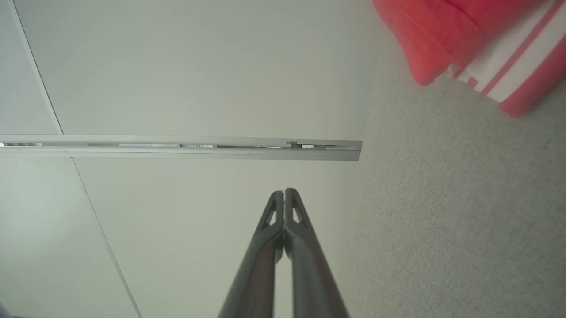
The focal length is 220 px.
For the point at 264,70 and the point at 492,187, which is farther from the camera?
the point at 264,70

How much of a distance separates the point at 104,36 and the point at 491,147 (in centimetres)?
67.1

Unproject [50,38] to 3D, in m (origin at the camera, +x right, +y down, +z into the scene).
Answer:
(-0.519, -0.270, 0.460)

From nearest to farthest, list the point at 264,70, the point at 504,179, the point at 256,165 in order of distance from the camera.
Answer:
the point at 504,179
the point at 264,70
the point at 256,165

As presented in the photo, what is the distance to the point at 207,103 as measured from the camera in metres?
0.520

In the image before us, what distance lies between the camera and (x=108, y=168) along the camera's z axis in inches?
23.05

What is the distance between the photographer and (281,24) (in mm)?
471

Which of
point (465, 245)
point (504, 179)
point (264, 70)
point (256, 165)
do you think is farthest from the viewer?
point (256, 165)

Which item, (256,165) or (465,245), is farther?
(256,165)

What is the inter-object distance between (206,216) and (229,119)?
301 mm

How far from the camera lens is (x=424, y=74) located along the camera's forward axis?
144 millimetres

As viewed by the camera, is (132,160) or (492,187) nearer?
(492,187)

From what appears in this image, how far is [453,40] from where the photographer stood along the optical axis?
0.402 feet

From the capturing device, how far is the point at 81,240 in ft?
2.187

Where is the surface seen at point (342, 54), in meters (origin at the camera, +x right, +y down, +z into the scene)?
(0.140, -0.239, 0.500)

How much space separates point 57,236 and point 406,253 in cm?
94.9

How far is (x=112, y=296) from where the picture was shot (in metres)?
0.757

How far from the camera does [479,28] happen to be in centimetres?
11.5

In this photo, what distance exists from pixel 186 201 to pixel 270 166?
26.1 centimetres

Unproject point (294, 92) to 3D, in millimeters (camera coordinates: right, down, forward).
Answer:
(29, -156, 519)

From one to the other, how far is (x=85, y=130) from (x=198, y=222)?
0.379 metres

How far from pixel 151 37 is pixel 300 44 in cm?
32.4

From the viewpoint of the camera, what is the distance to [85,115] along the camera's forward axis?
20.56 inches
